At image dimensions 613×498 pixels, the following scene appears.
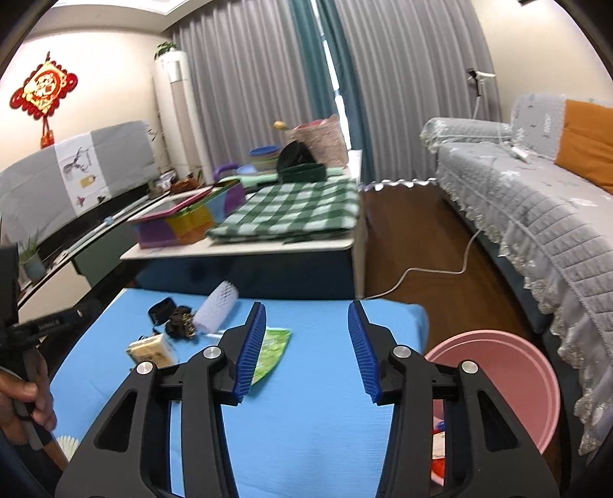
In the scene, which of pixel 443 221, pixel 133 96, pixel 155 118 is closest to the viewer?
pixel 443 221

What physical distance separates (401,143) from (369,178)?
0.446 m

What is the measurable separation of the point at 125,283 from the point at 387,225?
5.665ft

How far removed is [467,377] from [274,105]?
89.38 inches

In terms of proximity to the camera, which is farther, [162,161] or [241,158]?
[241,158]

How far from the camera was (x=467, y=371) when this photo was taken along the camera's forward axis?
6.0 cm

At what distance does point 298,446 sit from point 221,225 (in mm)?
368

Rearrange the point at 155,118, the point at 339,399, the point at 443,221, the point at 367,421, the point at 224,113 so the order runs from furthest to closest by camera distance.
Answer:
the point at 224,113
the point at 155,118
the point at 443,221
the point at 339,399
the point at 367,421

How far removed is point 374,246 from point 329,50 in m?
1.766

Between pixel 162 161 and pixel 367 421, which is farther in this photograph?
pixel 162 161

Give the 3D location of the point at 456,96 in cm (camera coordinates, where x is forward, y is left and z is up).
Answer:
(140.5, -131.9, 136.2)

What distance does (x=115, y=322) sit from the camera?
15.81 inches

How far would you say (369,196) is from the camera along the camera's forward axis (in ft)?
5.839

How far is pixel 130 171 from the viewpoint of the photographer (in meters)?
1.291

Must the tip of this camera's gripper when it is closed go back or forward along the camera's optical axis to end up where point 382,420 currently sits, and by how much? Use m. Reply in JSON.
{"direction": "forward", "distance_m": 0.060}

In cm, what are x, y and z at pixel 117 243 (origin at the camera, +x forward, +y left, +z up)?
(112.5, 118.7, 5.0)

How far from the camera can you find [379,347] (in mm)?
82

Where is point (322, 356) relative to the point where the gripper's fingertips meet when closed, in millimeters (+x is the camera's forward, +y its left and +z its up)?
(152, -20, -98)

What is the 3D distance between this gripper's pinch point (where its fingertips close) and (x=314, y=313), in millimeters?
231

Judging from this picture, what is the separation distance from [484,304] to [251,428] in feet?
2.544

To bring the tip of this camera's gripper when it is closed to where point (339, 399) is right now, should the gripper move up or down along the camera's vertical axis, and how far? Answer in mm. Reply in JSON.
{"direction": "down", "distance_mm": 128}

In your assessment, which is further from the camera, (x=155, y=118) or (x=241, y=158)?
(x=241, y=158)

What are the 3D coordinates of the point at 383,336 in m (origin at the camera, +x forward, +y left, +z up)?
(0.088, -0.031, -0.034)

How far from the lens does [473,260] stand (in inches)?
32.28

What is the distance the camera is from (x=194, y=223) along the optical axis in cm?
42.6

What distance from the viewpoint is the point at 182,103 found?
1.572 meters

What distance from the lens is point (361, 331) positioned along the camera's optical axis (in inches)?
3.69
